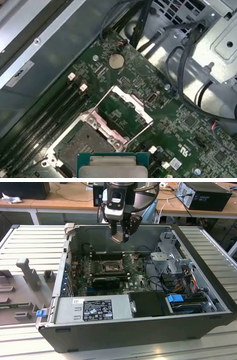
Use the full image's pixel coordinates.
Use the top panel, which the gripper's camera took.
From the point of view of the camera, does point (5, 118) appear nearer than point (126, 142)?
Yes

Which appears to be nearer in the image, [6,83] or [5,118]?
[6,83]

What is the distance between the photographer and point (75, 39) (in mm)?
266

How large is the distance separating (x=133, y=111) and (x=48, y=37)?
175 mm

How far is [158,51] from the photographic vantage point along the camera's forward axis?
1.147 feet

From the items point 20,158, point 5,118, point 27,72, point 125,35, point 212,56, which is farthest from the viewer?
point 125,35

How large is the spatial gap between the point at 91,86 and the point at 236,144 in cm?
20.1

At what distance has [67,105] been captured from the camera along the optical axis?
31.7 cm

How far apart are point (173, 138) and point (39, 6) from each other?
262 mm

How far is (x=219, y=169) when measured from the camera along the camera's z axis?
325 mm

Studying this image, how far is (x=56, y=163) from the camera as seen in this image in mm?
311

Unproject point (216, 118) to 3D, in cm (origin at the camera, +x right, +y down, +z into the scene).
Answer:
(12.2, 3.7, 32.0)

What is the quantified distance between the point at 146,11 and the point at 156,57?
6.3 centimetres

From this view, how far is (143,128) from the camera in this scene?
0.324m

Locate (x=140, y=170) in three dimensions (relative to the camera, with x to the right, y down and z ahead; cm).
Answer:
(1.3, 5.1, 15.4)

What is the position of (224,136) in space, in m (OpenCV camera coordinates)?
(0.136, 0.061, 0.330)

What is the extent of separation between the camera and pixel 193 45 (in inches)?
10.22

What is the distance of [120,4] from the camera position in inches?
11.81

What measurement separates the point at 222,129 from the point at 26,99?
0.250 metres

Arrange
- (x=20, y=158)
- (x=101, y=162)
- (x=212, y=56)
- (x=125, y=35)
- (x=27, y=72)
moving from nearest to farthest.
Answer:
1. (x=101, y=162)
2. (x=27, y=72)
3. (x=212, y=56)
4. (x=20, y=158)
5. (x=125, y=35)

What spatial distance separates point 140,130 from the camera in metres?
0.324

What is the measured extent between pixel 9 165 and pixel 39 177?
41mm
